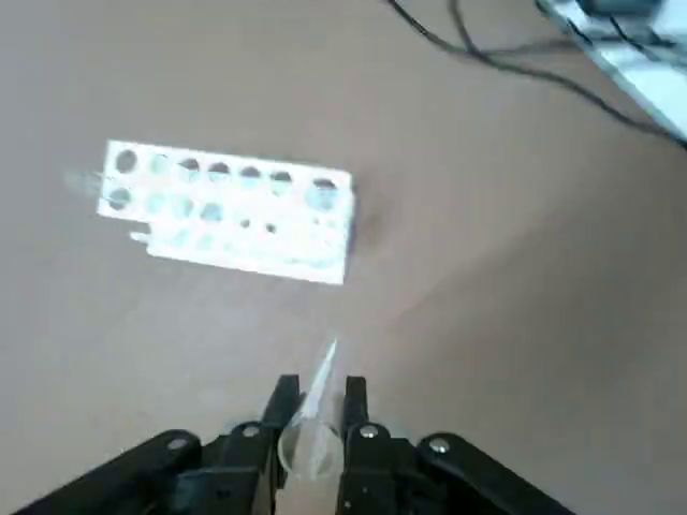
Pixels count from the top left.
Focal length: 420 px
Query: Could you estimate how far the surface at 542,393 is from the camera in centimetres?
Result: Roughly 43.1 cm
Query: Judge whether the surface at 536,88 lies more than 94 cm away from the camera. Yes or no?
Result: No
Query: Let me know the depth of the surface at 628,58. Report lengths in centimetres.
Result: Roughly 42.9 cm
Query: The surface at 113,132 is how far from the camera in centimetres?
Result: Roughly 47.8 cm
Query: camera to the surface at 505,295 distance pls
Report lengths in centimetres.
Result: Roughly 43.8 cm
